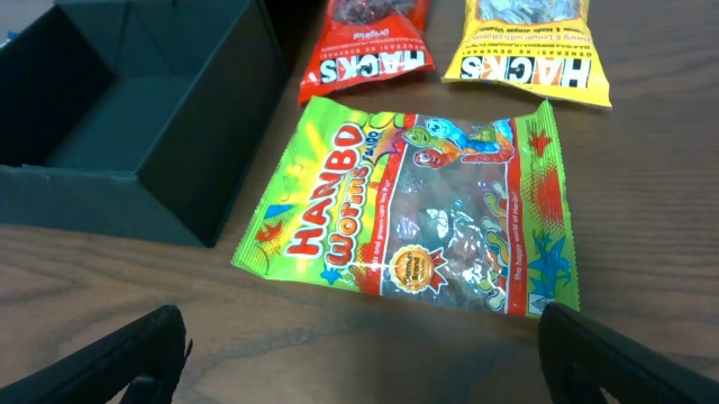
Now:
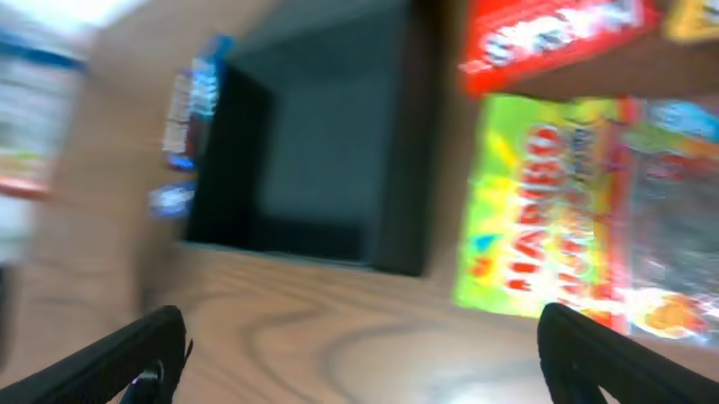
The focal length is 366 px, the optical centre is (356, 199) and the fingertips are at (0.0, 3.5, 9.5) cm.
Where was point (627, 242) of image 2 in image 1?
[391, 205]
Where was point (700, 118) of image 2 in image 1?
[451, 129]
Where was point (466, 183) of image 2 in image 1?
[280, 159]
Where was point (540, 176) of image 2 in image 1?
[338, 160]
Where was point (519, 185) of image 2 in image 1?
[320, 165]
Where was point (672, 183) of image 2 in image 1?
[429, 168]
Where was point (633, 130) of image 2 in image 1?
[409, 132]
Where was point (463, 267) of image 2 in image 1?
[252, 229]
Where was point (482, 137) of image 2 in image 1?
[300, 125]
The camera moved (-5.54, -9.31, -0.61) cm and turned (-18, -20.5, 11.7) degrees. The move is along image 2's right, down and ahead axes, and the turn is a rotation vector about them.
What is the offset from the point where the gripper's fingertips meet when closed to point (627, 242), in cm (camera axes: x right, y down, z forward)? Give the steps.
In image 1: (391, 205)
Lens distortion: small
Corrected for the turn = (391, 205) rotated by (18, 20.5, -11.7) degrees = (528, 56)
Parallax in y = 56 - 242 = -186 px
Pixels from centre = 56 - 199 = -143 px
Depth = (focal length · move down - pixels from centre · move ahead) / parallax = (366 · (-9.31) - (-143) · (-0.61)) / (-186) = (-3407.46 - 87.23) / (-186) = -3494.69 / (-186) = 18.8 cm
Right of the camera ≈ 14.1 cm
Down from the camera ≈ 2.2 cm
Offset = (right, down, depth) - fingertips = (14.1, 2.2, 18.8) - (0.0, 3.5, 9.5) = (14.1, -1.3, 9.3) cm
Between the fingers? no
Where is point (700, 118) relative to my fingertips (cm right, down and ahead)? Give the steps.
In image 1: (451, 129)
Lens distortion: small
Corrected for the turn = (451, 129) rotated by (18, 20.5, -11.7) degrees = (603, -73)
Parallax in y = -73 - 118 = -191 px
Pixels from centre = -73 - 199 = -272 px
Depth = (focal length · move down - pixels from centre · move ahead) / parallax = (366 · (-9.31) - (-272) · (-0.61)) / (-191) = (-3407.46 - 165.92) / (-191) = -3573.38 / (-191) = 18.7 cm
Right of the camera ≈ 17.8 cm
Down from the camera ≈ -4.2 cm
Offset = (right, down, depth) - fingertips = (17.8, -4.2, 18.7) - (0.0, 3.5, 9.5) = (17.8, -7.7, 9.2) cm
Between the fingers? no
